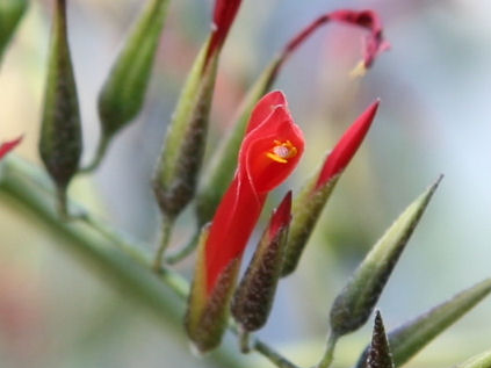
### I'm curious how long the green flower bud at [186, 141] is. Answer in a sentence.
It measures roughly 1.0 inches.

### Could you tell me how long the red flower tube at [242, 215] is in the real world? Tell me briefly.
close to 1.3 inches

